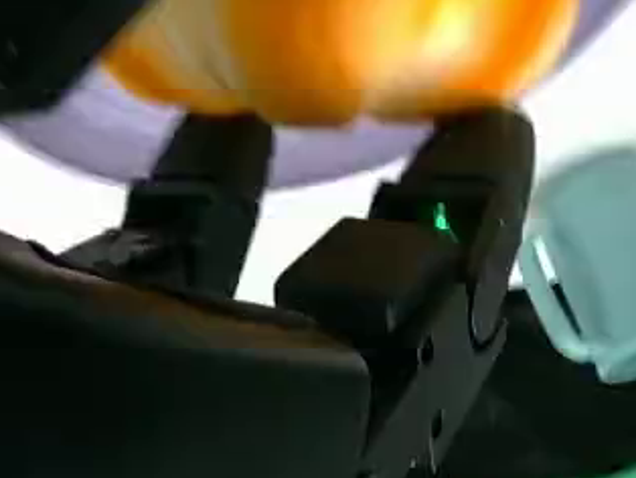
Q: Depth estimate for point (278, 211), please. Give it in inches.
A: 13.6 in
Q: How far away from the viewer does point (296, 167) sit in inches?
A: 10.7 in
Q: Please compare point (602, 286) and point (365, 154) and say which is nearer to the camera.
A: point (365, 154)
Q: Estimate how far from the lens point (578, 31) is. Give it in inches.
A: 9.6 in
